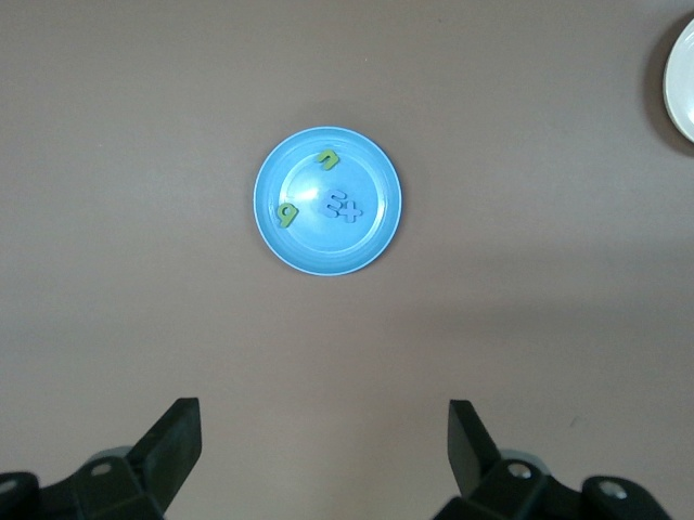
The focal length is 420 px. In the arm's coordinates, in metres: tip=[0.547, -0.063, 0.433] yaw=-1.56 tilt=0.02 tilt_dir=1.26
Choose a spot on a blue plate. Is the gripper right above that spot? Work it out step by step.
Blue plate: at (326, 195)
Where the gripper would land: (350, 283)
Offset right in the image ≈ -0.030 m
Offset up in the image ≈ 0.124 m
Image right, in the arm's axes = (cos(yaw), sin(yaw)) = (cos(-1.56), sin(-1.56)) = (0.011, -1.000)
Image up, in the arm's axes = (-sin(yaw), cos(yaw)) = (1.000, 0.011)
Move = offset right × image right + offset up × image up = -0.030 × (0.011, -1.000) + 0.124 × (1.000, 0.011) = (0.124, 0.031) m
New position = tip + move = (0.547, -0.063) + (0.124, 0.031) = (0.671, -0.032) m
Length of the move = √(0.124² + 0.031²) = 0.128 m
Lined up (within 0.02 m)? 0.128 ≥ 0.02, so no
